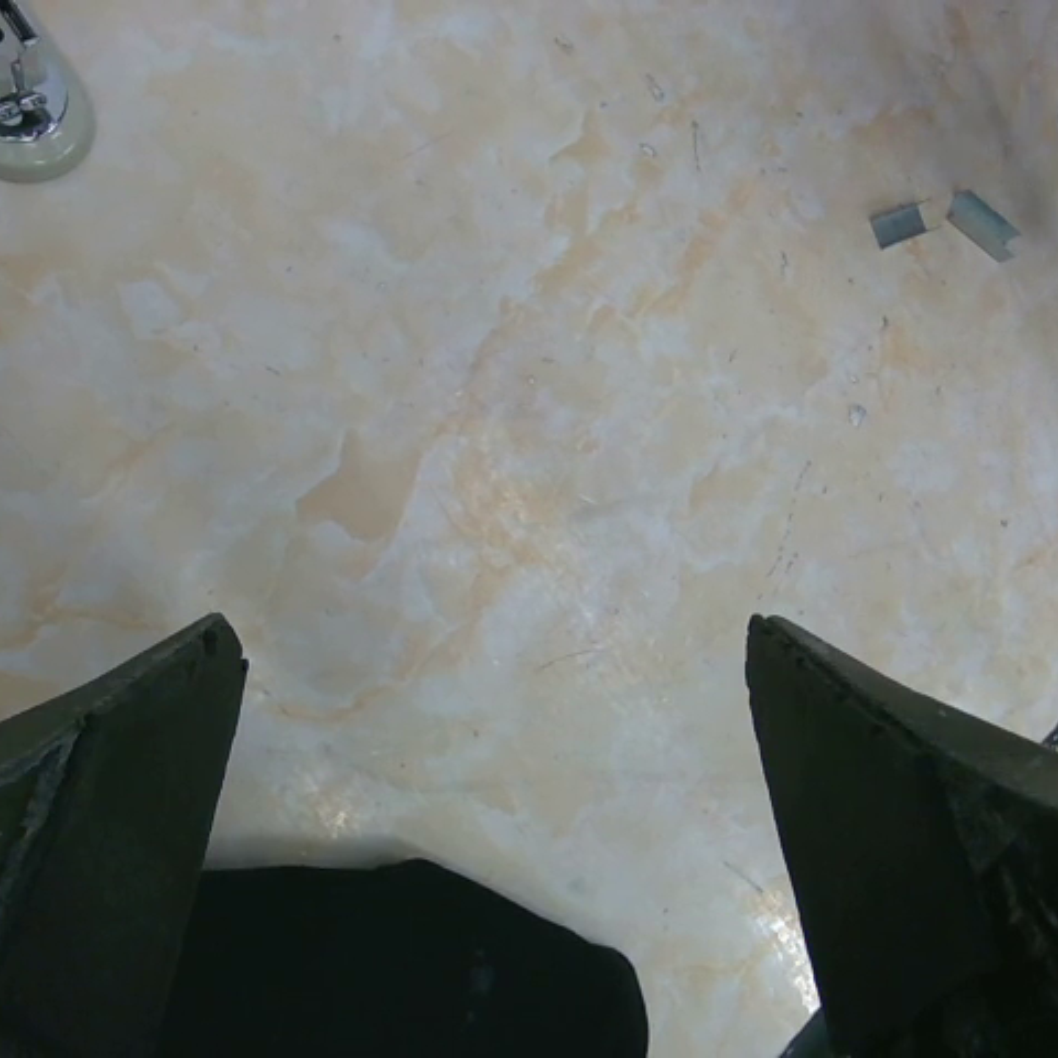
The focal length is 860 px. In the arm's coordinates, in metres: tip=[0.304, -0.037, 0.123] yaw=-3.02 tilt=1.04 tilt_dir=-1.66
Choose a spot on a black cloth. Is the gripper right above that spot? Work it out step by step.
Black cloth: at (402, 959)
Spot straight below the gripper: (375, 644)
Error right in the picture ≈ 0.007 m
Error up in the picture ≈ -0.086 m
Picture right, in the arm's axes = (cos(yaw), sin(yaw)) = (cos(-3.02), sin(-3.02)) = (-0.993, -0.121)
Picture up, in the arm's axes = (-sin(yaw), cos(yaw)) = (0.121, -0.993)
Move = error right × picture right + error up × picture up = 0.007 × (-0.993, -0.121) + (-0.086) × (0.121, -0.993) = (-0.017, 0.085) m
Target = tip + move = (0.304, -0.037) + (-0.017, 0.085) = (0.287, 0.048) m
Length of the move = √((-0.017)² + 0.085²) = 0.087 m
Lined up (within 0.02 m)? 0.087 ≥ 0.02, so no
